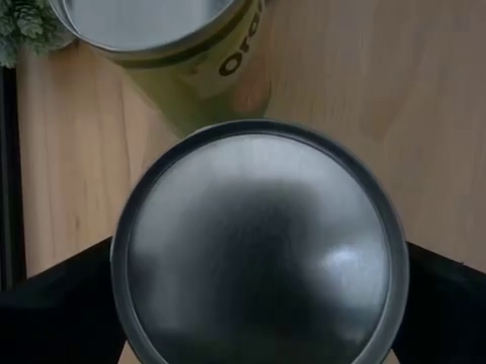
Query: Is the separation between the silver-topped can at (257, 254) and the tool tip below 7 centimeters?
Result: yes
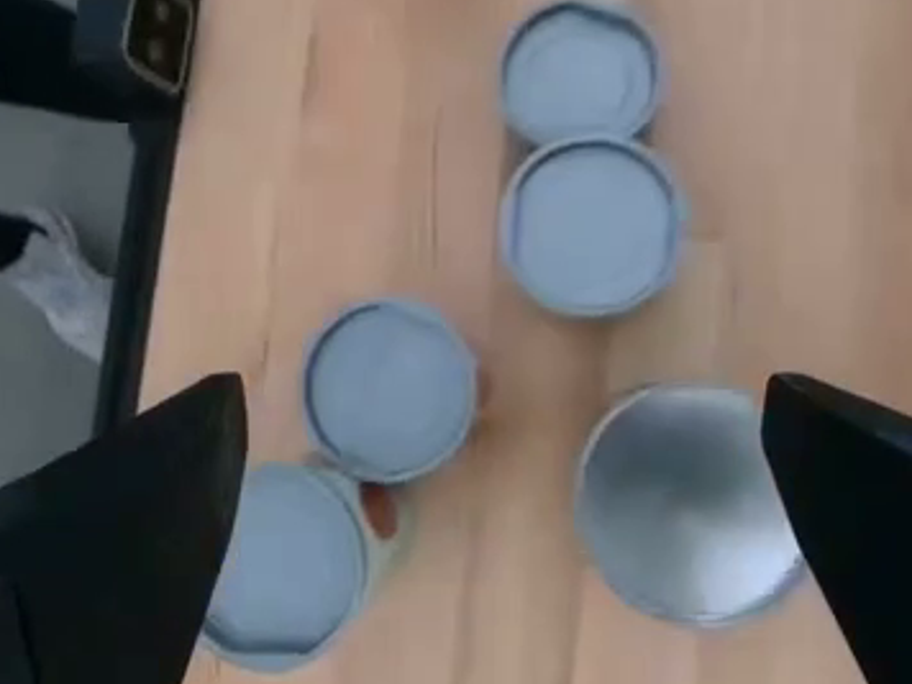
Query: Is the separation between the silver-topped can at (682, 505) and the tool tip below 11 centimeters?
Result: no
